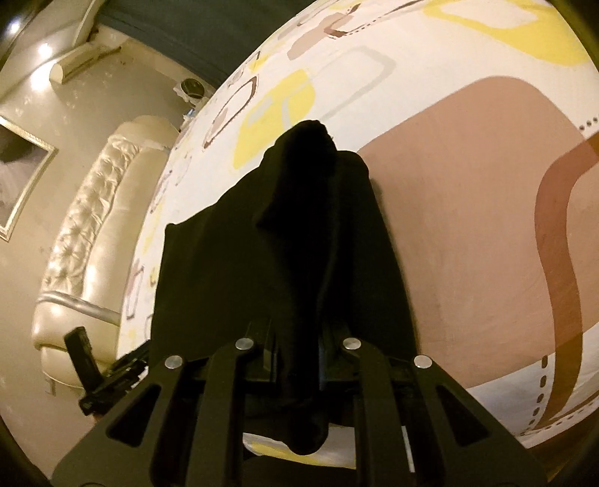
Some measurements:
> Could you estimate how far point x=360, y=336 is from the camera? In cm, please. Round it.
10cm
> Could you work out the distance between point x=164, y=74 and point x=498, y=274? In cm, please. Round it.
339cm
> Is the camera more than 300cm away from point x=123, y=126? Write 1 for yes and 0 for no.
0
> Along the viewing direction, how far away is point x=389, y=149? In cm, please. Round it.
15cm
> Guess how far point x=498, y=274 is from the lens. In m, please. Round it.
0.08m
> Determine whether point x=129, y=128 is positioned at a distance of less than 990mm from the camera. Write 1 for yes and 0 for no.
0
